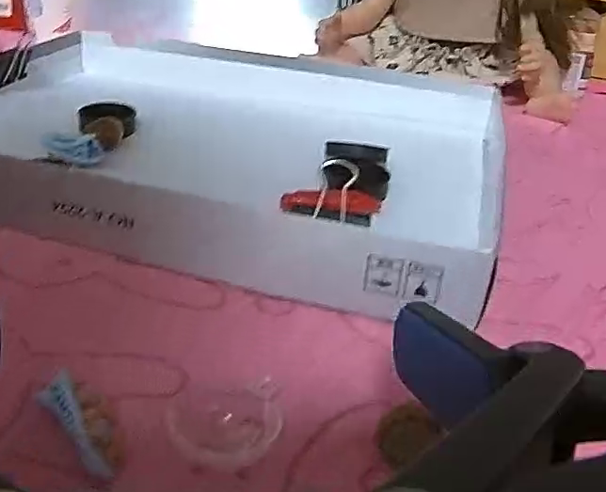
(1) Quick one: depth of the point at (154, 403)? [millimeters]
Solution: The camera is 206 millimeters from the point at (154, 403).
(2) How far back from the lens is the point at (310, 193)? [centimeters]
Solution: Depth: 31.9 centimeters.
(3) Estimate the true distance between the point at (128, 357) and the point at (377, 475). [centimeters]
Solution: It's about 8.9 centimeters.
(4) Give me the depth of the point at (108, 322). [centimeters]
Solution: The camera is 23.7 centimeters from the point at (108, 322).
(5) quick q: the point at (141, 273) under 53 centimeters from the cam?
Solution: yes
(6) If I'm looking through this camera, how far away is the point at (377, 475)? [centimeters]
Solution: About 19.1 centimeters from the camera.
